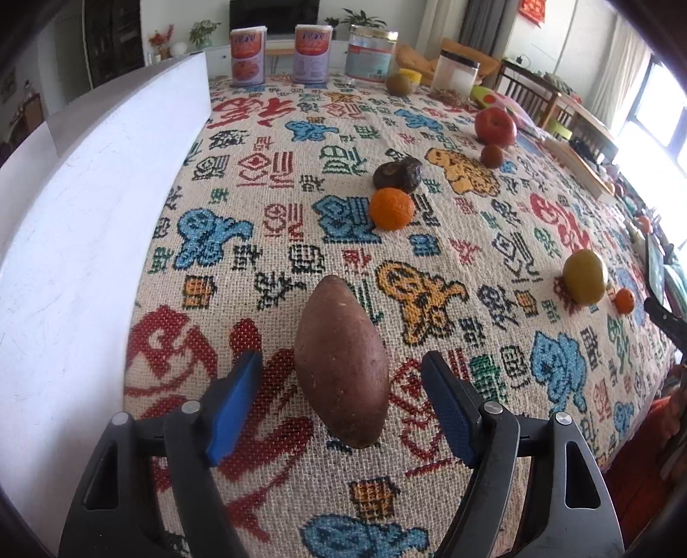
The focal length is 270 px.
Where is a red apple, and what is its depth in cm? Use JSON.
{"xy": [495, 125], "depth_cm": 28.3}
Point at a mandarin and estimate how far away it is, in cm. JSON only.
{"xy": [392, 209], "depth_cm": 17.0}
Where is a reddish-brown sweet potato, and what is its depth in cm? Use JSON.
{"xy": [342, 365], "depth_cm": 9.4}
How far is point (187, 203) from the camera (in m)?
0.183
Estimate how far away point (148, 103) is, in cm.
12.0
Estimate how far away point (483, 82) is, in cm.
163.1
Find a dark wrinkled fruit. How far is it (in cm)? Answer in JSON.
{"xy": [397, 173], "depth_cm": 19.1}
